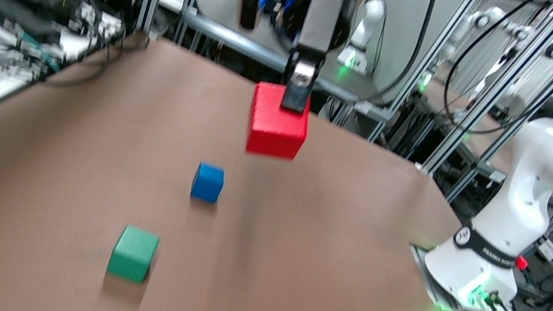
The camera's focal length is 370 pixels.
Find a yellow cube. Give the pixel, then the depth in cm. I can't spot any yellow cube.
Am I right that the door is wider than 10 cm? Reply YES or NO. I can't answer that: there isn't a door in the photo.
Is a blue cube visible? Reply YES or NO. YES.
